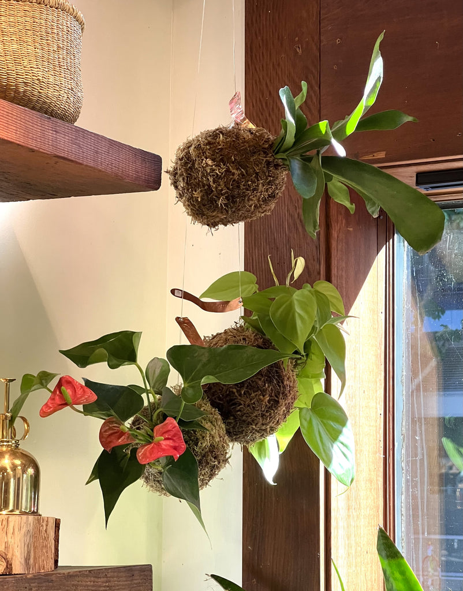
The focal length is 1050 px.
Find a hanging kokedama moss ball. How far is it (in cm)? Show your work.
Position in the image: (227, 175)
Edge pixels: (172, 186), (284, 167)
Size in the image = √((284 − 172)² + (186 − 167)²) = 114 px
Actual size ≈ 15.9 cm
Distance = focal length × actual size ÷ size in the image = 1050 × 15.9 ÷ 114 = 146.4 cm
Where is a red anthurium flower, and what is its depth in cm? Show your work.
Position in the image: (71, 395)
Edge pixels: (40, 409), (88, 388)
Size in the image = √((88 − 40)² + (409 − 388)²) = 52 px
Actual size ≈ 6.8 cm
Distance = focal length × actual size ÷ size in the image = 1050 × 6.8 ÷ 52 = 137.3 cm
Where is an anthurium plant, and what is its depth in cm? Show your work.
Position in the image: (144, 408)
Edge pixels: (14, 420), (288, 356)
Size in the image = √((288 − 14)² + (420 − 356)²) = 281 px
Actual size ≈ 37.8 cm
Distance = focal length × actual size ÷ size in the image = 1050 × 37.8 ÷ 281 = 141.2 cm
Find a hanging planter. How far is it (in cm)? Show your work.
Position in the image: (299, 149)
Edge pixels: (174, 161), (439, 208)
Size in the image = √((439 − 174)² + (208 − 161)²) = 269 px
Actual size ≈ 37.5 cm
Distance = focal length × actual size ÷ size in the image = 1050 × 37.5 ÷ 269 = 146.4 cm
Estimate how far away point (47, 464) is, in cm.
175.2
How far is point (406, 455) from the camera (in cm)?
193.9
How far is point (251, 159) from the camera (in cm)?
145.9
